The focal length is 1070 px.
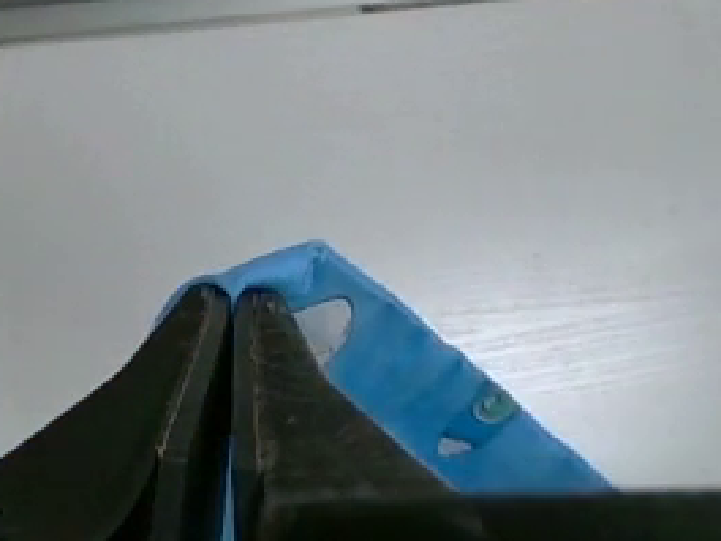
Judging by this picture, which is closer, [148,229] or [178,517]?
[178,517]

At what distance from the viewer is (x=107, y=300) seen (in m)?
0.55

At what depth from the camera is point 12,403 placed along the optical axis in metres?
0.52

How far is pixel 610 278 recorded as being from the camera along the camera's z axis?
0.59 metres

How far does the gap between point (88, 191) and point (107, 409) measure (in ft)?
1.60

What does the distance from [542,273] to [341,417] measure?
1.649 ft

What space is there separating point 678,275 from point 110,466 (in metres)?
0.55

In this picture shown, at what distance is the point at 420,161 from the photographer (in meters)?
0.60

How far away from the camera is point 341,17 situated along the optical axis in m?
0.63

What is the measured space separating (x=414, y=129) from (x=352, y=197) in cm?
5.7

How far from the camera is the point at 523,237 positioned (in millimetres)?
595

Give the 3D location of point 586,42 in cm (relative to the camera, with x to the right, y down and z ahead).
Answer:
(13.5, -13.8, 64.6)

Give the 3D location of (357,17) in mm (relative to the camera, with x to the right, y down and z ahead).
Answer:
(-2, -151, 630)

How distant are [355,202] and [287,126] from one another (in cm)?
5.9

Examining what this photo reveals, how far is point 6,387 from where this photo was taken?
1.725ft

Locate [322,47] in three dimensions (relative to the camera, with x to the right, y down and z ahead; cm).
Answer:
(-2.3, -13.1, 61.8)

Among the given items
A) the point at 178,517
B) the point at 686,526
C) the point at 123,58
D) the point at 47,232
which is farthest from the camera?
the point at 123,58

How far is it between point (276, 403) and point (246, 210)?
0.48 metres

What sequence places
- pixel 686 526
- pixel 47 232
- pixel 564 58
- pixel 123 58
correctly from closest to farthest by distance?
pixel 686 526 < pixel 47 232 < pixel 123 58 < pixel 564 58

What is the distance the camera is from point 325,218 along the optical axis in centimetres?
58.2

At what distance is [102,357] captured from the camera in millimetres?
538

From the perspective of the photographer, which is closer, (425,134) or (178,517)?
(178,517)

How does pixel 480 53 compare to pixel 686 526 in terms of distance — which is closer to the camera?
pixel 686 526
